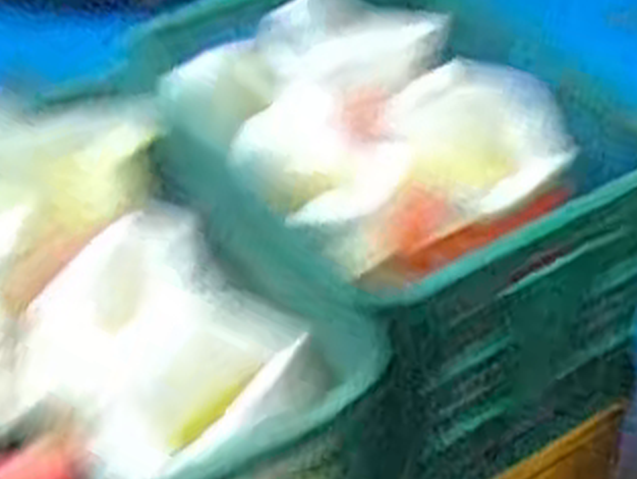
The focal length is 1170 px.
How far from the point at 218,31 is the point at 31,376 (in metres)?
0.48

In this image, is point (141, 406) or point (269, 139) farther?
point (269, 139)

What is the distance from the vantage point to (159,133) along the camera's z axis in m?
1.17

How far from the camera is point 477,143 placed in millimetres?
1161

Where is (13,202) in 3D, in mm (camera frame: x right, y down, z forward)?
(-282, -34, 1112)

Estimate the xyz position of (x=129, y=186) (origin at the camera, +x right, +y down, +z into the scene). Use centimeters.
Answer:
(-18.0, -5.1, 113.2)

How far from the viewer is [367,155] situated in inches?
46.58

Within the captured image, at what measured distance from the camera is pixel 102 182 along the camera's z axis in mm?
1134

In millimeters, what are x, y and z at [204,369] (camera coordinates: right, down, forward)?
(-93, 107, 974)

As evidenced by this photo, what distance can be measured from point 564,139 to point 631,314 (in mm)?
196

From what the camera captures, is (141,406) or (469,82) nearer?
(141,406)

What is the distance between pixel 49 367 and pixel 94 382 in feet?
0.15

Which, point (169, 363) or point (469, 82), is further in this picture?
point (469, 82)

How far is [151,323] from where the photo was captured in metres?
1.02

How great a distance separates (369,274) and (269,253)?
98 millimetres

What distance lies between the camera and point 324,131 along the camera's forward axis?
3.858 feet

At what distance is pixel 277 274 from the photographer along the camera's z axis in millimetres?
1007

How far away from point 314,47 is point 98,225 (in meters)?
0.33

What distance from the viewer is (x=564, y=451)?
116.5 centimetres

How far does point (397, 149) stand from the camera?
3.864 feet

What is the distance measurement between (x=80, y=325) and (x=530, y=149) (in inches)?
18.27
